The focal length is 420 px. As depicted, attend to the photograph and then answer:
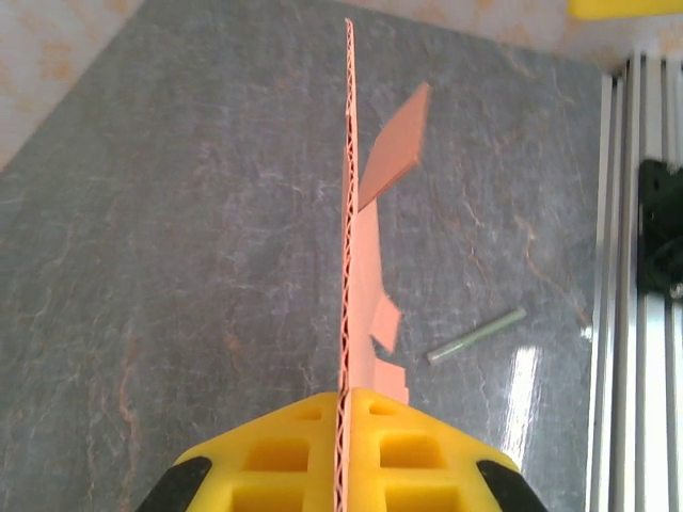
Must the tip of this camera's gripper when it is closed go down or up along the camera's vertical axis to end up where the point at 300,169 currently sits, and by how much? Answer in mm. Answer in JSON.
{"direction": "up", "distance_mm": 143}

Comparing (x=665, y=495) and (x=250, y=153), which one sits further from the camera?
(x=250, y=153)

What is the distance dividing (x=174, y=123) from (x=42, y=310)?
27.2 centimetres

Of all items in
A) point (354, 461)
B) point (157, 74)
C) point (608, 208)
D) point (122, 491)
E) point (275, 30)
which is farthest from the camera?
point (275, 30)

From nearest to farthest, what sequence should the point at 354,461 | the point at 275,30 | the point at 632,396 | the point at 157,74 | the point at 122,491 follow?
the point at 354,461 < the point at 122,491 < the point at 632,396 < the point at 157,74 < the point at 275,30

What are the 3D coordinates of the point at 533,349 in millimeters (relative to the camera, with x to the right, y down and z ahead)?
(204, 96, 434)

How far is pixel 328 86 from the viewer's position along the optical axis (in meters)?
0.58

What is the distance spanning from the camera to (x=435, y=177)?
1.717 ft

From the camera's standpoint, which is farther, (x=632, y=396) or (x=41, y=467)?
(x=632, y=396)

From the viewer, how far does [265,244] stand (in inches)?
18.58

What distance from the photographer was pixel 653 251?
18.85 inches

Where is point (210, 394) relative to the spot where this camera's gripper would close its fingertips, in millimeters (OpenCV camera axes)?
(-121, 97, 307)

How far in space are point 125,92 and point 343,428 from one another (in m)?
0.62

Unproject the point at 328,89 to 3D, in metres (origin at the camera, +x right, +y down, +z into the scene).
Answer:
(-0.011, -0.233, 0.581)

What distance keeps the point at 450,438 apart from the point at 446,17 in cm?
76.8

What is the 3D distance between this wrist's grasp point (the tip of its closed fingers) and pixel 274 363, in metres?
0.34

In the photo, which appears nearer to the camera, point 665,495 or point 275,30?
point 665,495

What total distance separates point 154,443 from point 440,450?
38.7 cm

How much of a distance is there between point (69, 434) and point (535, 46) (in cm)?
79.4

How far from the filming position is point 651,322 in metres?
0.45

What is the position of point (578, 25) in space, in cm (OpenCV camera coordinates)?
(37.0, -35.4, 63.4)

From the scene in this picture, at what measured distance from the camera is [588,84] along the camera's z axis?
0.61m

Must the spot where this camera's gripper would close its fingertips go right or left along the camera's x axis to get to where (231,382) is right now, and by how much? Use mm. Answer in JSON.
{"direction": "left", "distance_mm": 103}

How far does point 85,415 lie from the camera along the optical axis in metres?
0.39

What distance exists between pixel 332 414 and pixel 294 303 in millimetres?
365

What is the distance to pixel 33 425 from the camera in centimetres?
38.1

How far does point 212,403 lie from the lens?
0.40m
